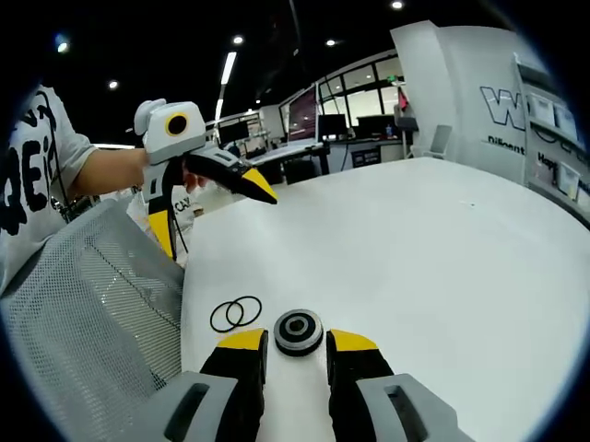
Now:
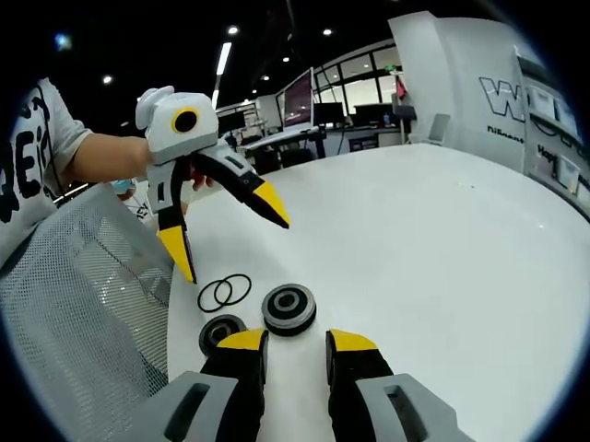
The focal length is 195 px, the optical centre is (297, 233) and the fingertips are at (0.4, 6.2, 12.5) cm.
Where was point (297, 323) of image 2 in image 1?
[305, 346]
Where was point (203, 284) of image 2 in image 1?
[214, 304]
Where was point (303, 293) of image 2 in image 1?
[311, 318]
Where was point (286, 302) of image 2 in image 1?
[296, 326]
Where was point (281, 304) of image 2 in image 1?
[292, 328]
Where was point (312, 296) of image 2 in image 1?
[320, 320]
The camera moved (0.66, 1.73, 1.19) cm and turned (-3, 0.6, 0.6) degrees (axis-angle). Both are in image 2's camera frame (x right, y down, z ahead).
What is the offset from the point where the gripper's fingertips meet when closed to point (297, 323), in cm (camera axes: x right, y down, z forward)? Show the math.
In image 1: (305, 346)
Lens distortion: too large to triangulate
Estimated depth ≈ 12.8 cm
Right of the camera ≈ -0.1 cm
Down from the camera ≈ 6.4 cm
Offset = (right, down, depth) - fingertips = (-0.1, 6.4, 12.8) - (0.4, 6.2, 12.5) = (-0.5, 0.2, 0.3) cm
Would closing now pinch that exact spot? yes
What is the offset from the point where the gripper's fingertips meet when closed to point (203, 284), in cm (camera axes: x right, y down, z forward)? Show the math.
In image 1: (214, 304)
Lens distortion: large, but it has little effect on this depth
Corrected for the turn = (214, 304) rotated by (3, -0.6, -0.6) degrees = (214, 294)
Disparity in x = 214 - 203 = 11 px
Pixels from centre = 214 - 297 = -83 px
Depth = (focal length * move right - pixels from centre * move ahead) / disparity = (195 * 0.66 - (-83) * 1.19) / 11 = (128.7 - (-98.77)) / 11 = 227.47 / 11 = 20.7 cm
Right of the camera ≈ -11.2 cm
Down from the camera ≈ 6.0 cm
Offset = (right, down, depth) - fingertips = (-11.2, 6.0, 20.7) - (0.4, 6.2, 12.5) = (-11.6, -0.2, 8.2) cm
Would closing now pinch that exact spot? no
